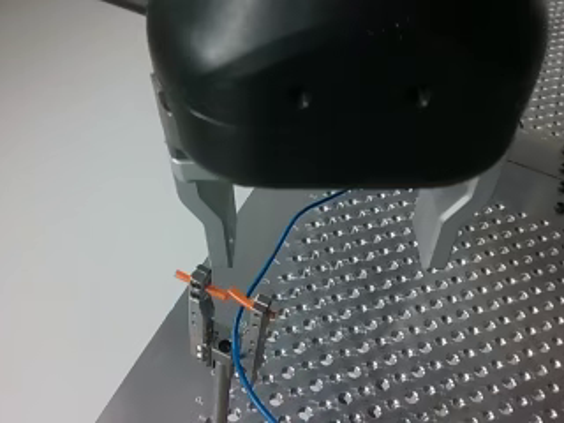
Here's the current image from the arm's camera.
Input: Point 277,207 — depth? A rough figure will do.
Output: Close to 0.45 m.
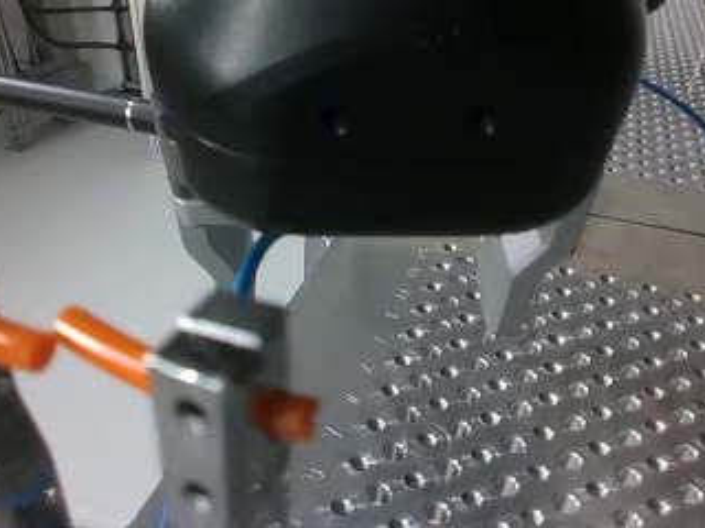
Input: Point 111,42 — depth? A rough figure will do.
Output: Close to 2.12 m.
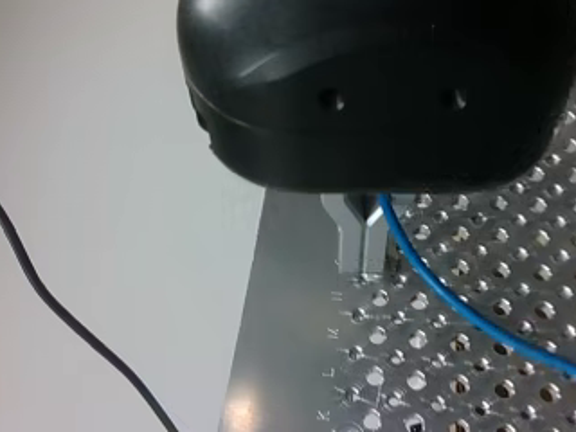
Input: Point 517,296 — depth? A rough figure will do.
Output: Close to 0.27 m.
